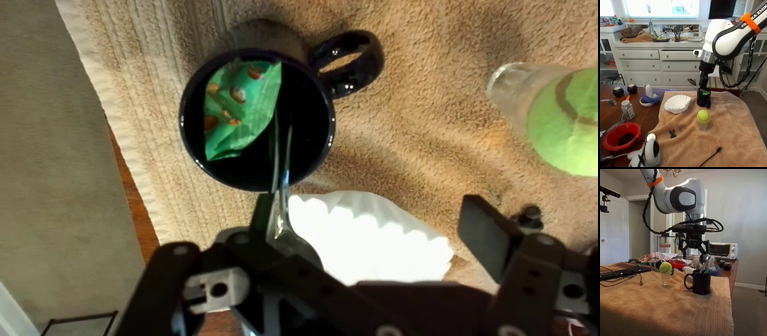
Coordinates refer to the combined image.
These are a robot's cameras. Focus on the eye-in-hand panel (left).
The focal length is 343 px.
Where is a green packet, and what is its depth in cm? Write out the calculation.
Pixel: (243, 110)
Opposite edges: (204, 108), (272, 114)
Apparent span = √((272 - 204)² + (114 - 108)²) = 68 px
Physical span ≈ 3.8 cm
Depth = focal length · physical span / apparent span = 343 · 3.8 / 68 = 19.2 cm
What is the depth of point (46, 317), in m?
1.527
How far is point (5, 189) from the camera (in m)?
1.201
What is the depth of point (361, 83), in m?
0.190
